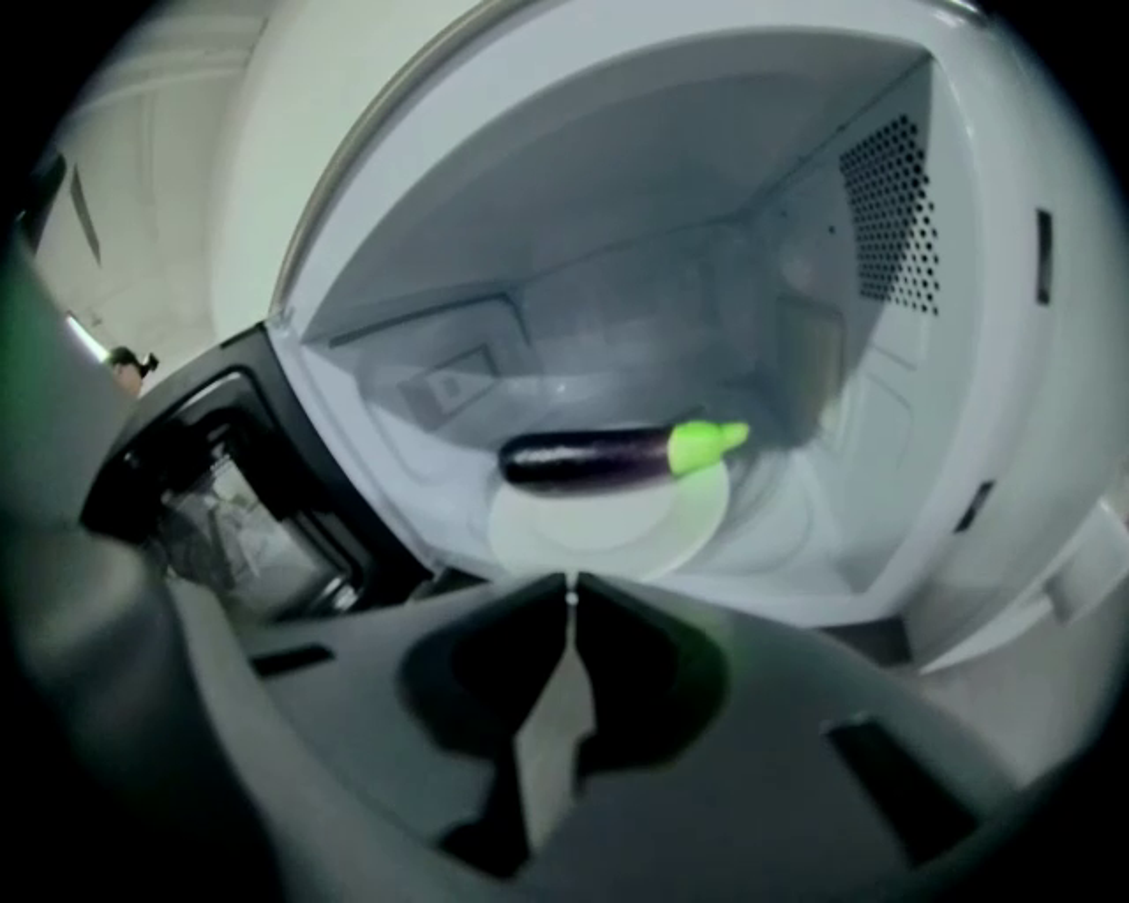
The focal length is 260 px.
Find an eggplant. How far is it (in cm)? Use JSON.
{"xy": [593, 459], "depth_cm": 15.0}
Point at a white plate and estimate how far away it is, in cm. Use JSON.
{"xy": [641, 531], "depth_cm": 14.2}
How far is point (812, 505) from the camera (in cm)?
11.6
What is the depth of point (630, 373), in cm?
32.1
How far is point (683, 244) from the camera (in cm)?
21.1
